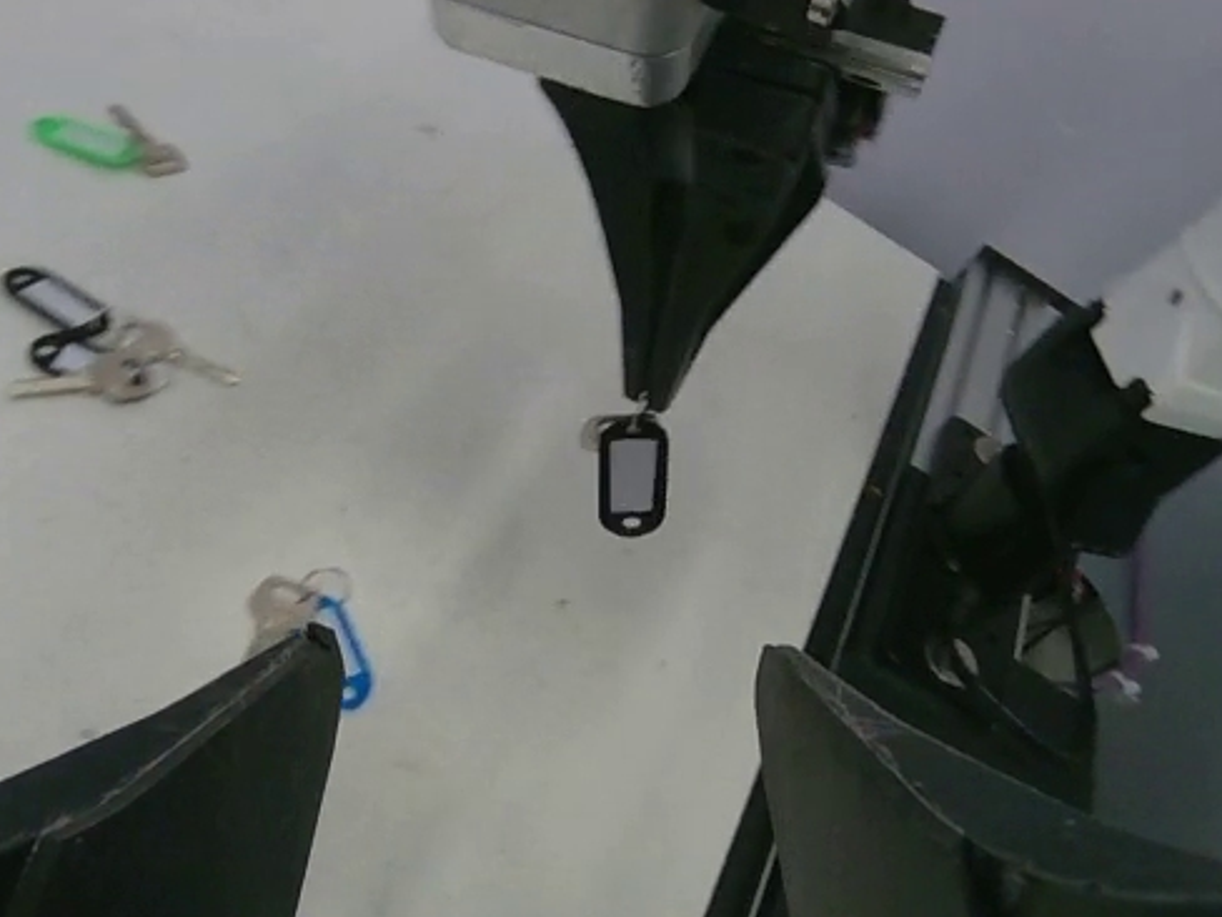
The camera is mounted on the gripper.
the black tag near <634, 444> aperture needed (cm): 2.1
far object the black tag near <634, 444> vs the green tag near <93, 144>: green tag
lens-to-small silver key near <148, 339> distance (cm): 41.8
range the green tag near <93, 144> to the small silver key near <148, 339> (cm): 12.4
